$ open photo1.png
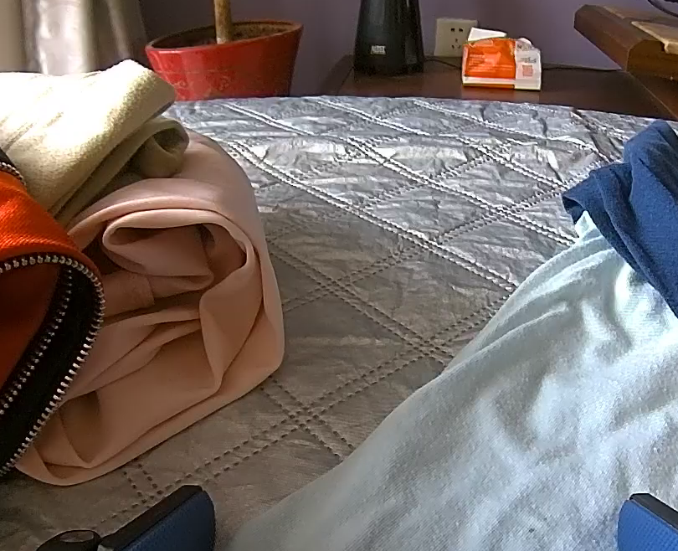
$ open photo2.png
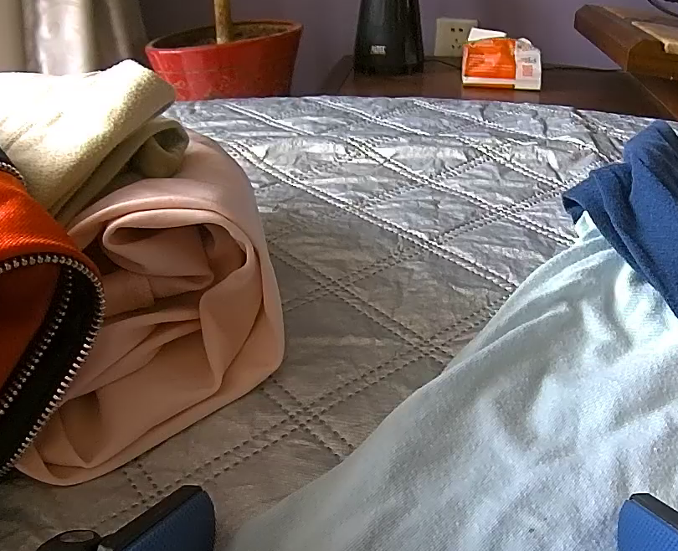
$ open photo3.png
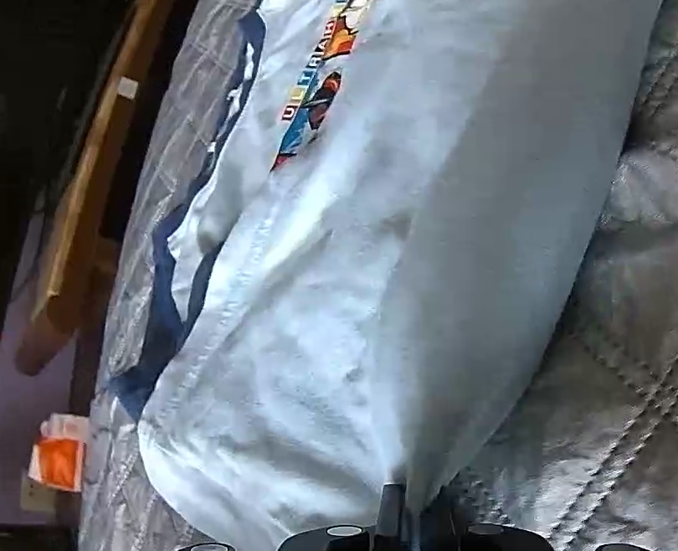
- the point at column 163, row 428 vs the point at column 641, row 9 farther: The point at column 163, row 428.
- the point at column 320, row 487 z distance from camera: 15.5 cm.
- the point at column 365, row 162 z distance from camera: 18.5 cm.
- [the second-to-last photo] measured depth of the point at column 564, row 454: 13.0 cm.
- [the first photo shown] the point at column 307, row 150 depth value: 31.9 cm.
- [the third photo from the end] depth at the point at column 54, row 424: 13.8 cm.
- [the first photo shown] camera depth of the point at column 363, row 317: 19.0 cm.
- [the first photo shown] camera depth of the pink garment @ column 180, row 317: 16.3 cm.
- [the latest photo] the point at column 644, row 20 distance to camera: 11.5 cm.
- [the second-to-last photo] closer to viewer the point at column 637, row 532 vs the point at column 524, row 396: The point at column 637, row 532.
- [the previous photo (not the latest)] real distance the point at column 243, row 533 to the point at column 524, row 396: 8.5 cm.
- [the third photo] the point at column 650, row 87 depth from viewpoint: 11.5 cm.
